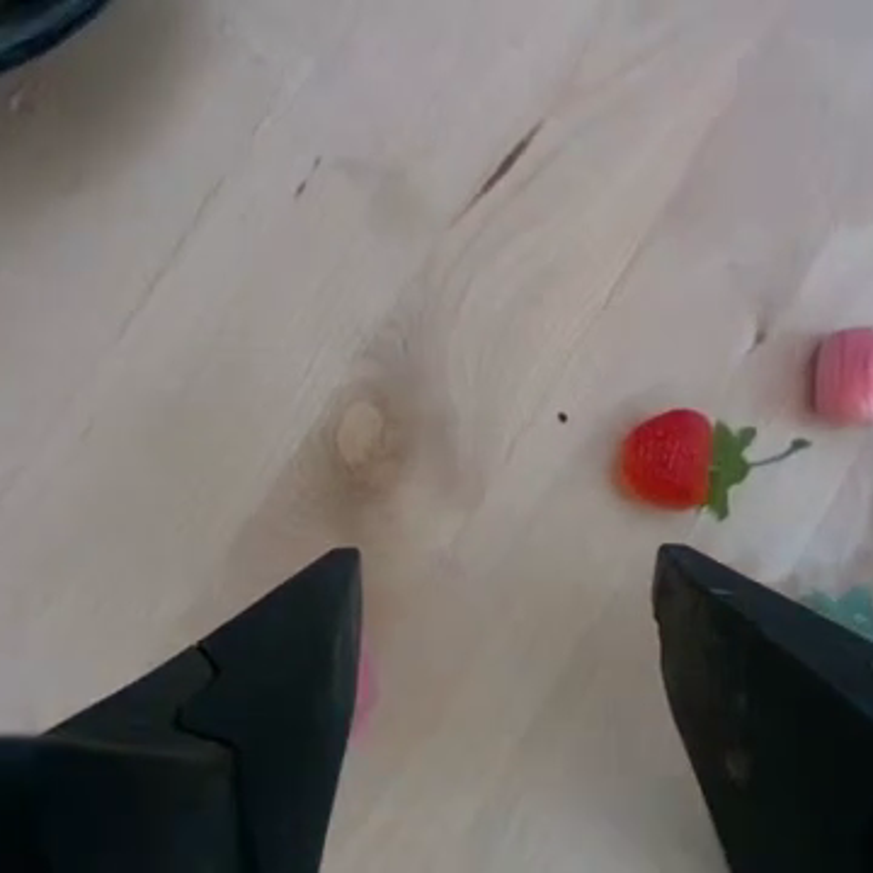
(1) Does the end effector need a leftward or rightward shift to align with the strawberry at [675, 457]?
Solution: In this image, the strawberry at [675, 457] sits on the gripper's right.
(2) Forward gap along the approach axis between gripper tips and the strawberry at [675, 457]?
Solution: The forward offset of the strawberry at [675, 457] from the gripper's fingertips along the tool axis is 3.8in.
